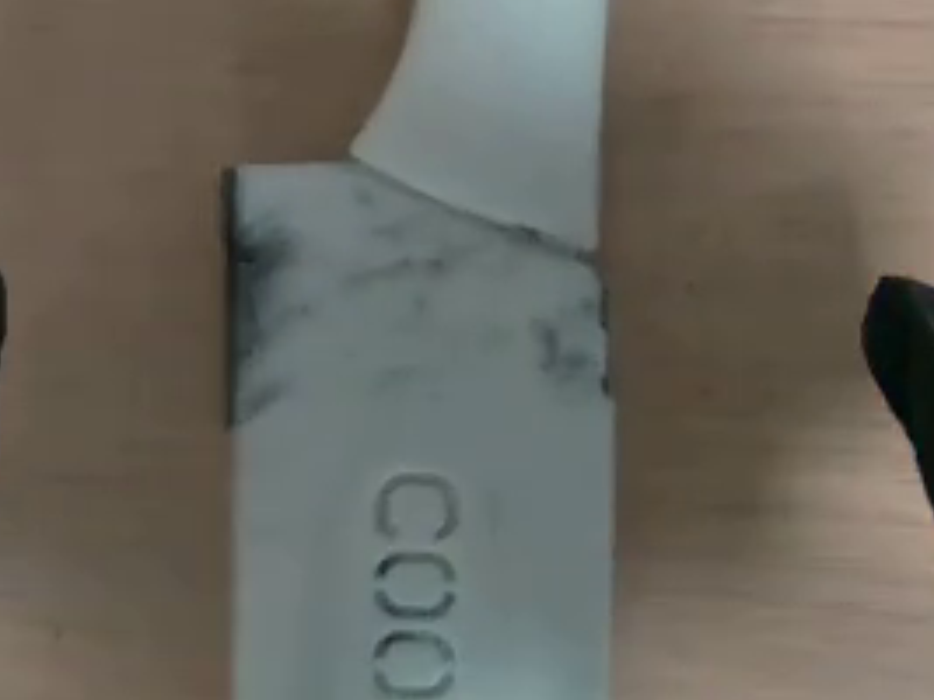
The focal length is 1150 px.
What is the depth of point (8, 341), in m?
0.154
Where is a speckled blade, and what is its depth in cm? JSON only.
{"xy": [421, 390], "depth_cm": 14.1}
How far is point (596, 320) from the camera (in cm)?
14.2
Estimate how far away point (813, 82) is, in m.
0.160
